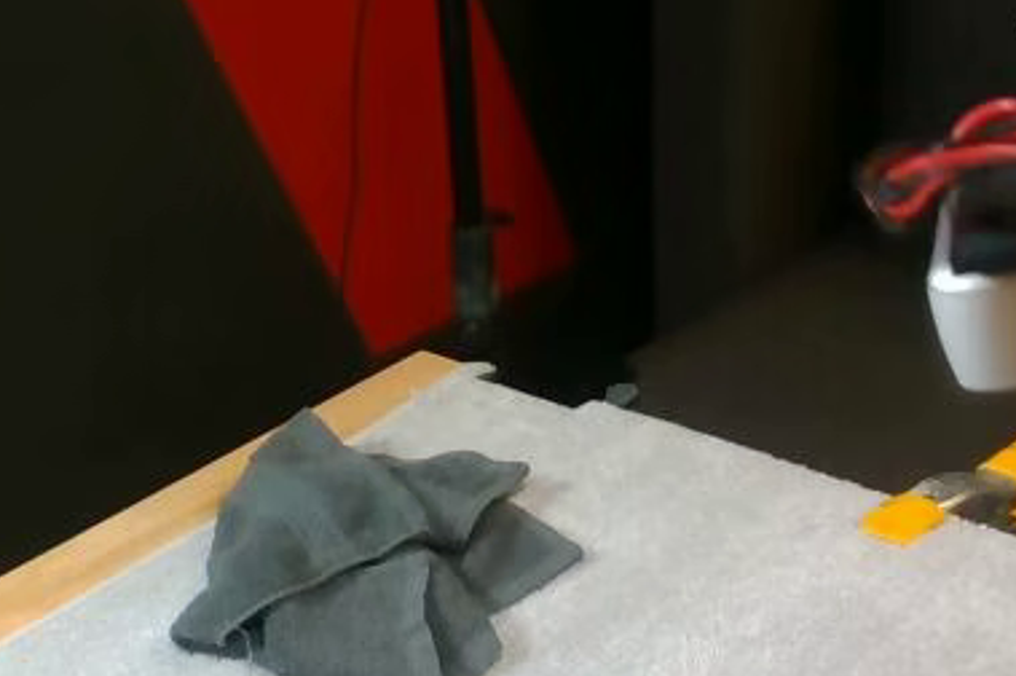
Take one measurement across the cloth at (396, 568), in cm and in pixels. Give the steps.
True span ≈ 15.3 cm
Edges: (217, 525), (519, 598)
Span in pixels = √((519 - 217)² + (598 - 525)²) = 311 px
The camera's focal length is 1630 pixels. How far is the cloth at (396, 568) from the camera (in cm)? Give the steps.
Depth = focal length · true span / span in pixels = 1630 · 15.3 / 311 = 80.2 cm
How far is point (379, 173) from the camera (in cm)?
161.5
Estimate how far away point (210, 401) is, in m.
1.548
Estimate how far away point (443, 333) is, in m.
1.761
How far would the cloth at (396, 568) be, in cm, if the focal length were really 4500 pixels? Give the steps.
Depth = focal length · true span / span in pixels = 4500 · 15.3 / 311 = 221.4 cm
